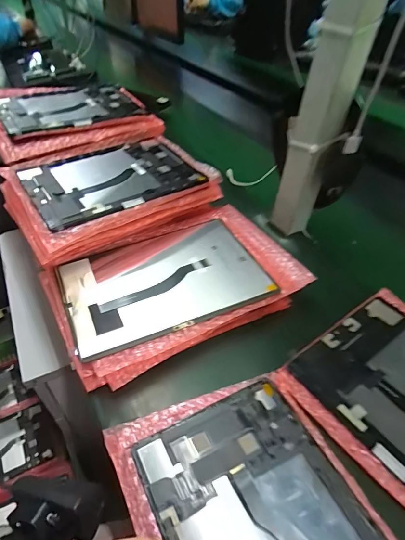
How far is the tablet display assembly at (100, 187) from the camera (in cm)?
52.1
